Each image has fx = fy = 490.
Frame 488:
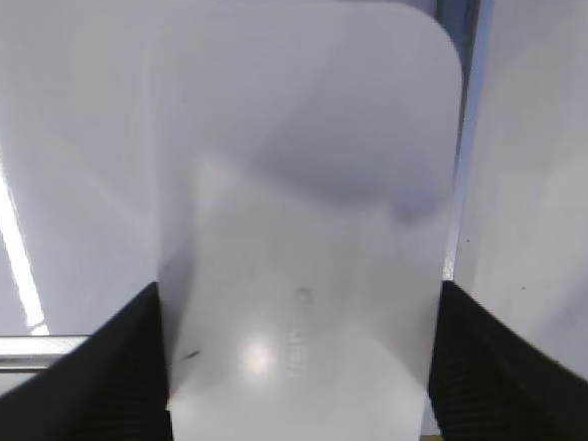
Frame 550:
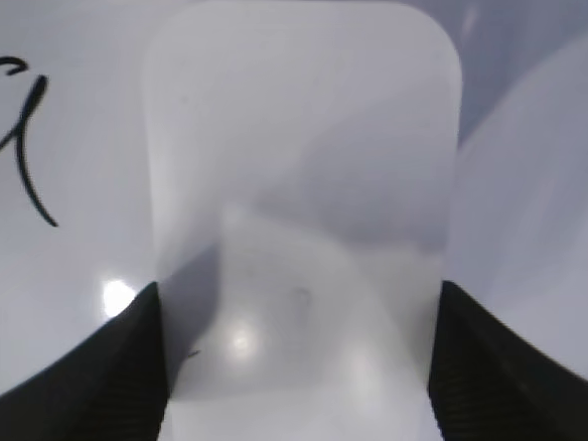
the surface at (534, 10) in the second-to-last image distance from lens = 169mm.
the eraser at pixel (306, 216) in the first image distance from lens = 98mm.
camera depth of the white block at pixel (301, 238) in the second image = 100mm.
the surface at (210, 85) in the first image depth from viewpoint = 89mm.
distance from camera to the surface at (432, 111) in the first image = 91mm.
